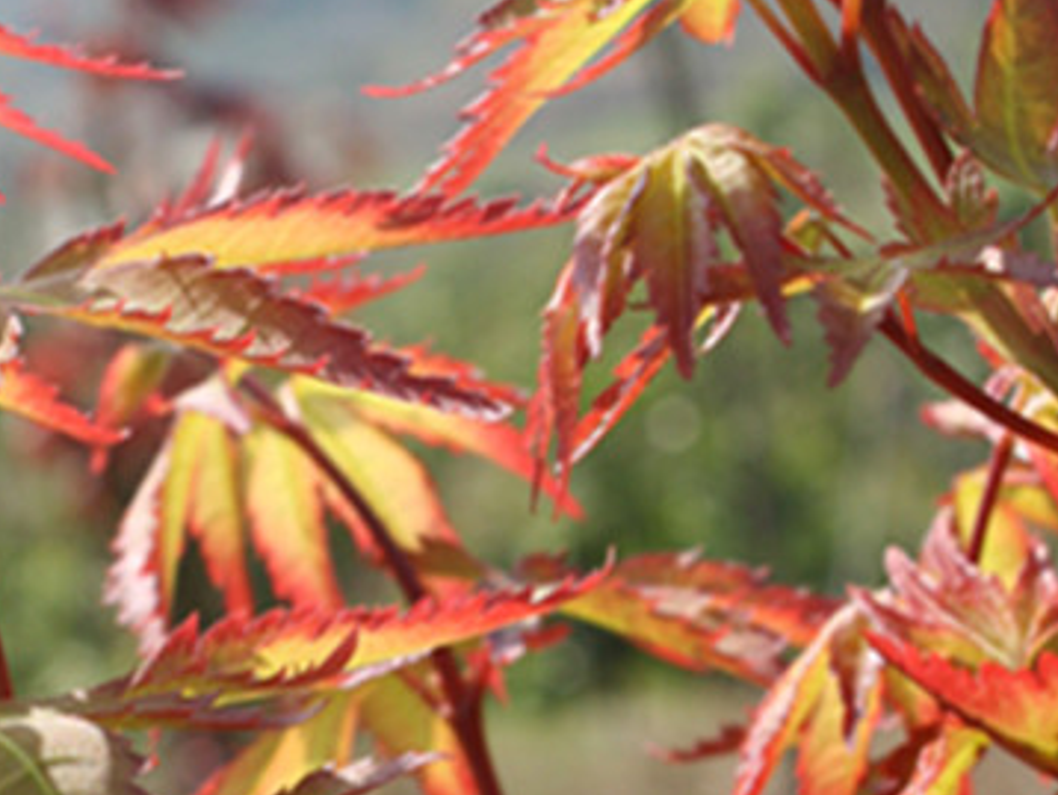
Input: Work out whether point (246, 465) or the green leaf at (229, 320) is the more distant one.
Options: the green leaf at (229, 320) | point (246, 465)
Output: point (246, 465)
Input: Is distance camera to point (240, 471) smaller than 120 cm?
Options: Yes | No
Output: Yes
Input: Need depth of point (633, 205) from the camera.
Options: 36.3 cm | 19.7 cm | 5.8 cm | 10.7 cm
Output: 36.3 cm
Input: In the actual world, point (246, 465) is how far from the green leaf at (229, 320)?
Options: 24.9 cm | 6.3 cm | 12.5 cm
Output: 12.5 cm
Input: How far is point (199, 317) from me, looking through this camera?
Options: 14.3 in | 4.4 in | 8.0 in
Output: 14.3 in
